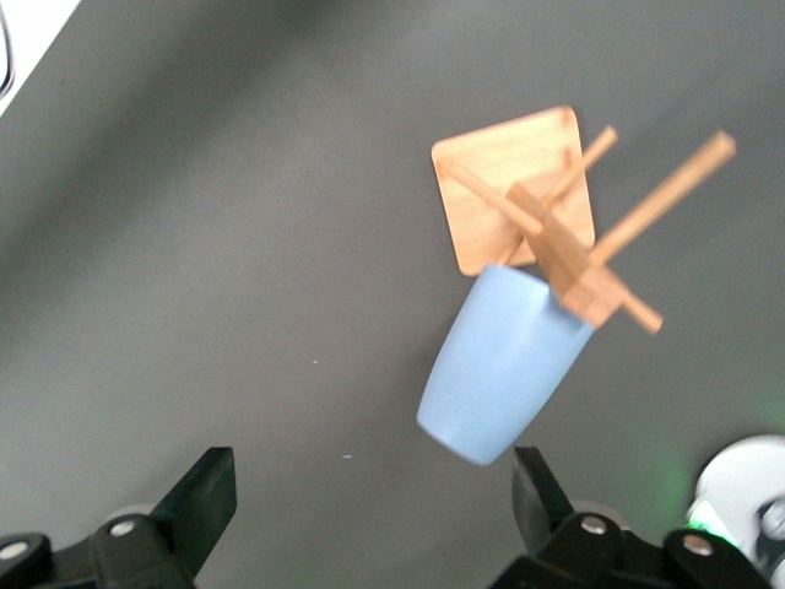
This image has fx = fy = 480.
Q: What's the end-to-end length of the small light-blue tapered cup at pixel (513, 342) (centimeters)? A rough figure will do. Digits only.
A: 11
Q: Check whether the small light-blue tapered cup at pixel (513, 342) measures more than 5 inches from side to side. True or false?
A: false
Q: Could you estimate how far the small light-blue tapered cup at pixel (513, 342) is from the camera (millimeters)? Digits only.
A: 265
